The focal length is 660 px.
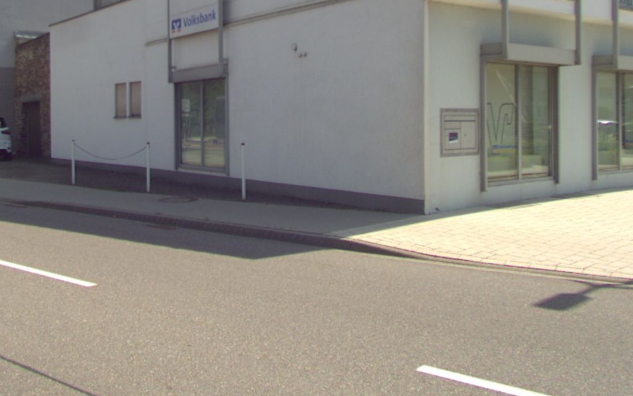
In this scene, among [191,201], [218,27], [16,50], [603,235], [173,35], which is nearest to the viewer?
[603,235]

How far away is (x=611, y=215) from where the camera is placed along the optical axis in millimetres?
10433

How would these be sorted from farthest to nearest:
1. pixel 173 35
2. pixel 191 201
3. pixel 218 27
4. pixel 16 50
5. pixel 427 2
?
pixel 16 50, pixel 173 35, pixel 218 27, pixel 191 201, pixel 427 2

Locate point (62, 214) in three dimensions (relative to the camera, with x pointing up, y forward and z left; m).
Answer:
(-0.31, 11.05, 4.38)

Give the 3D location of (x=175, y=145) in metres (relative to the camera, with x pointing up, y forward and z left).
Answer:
(1.16, 15.03, 3.25)

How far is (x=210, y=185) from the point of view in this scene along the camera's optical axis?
14.1 meters

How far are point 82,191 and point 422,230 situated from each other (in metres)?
8.15

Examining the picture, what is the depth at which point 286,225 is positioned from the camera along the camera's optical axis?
30.7 ft

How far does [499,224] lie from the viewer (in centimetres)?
942

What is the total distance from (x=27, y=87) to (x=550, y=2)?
20.1 m

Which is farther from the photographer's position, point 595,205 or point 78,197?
point 78,197

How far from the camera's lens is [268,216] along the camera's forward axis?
10174mm

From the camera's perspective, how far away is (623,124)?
1510cm

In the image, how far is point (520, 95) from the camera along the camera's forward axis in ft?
40.6

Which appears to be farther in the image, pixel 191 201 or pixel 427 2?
pixel 191 201

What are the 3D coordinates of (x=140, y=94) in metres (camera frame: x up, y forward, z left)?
(2.56, 16.53, 4.53)

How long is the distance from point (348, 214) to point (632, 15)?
685cm

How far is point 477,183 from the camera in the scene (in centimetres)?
1072

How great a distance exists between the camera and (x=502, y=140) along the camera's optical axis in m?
12.0

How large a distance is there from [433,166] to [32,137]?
2002 centimetres

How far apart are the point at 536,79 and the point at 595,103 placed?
4.58ft

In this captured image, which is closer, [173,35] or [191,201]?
[191,201]

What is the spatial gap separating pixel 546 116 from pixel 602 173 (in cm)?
180
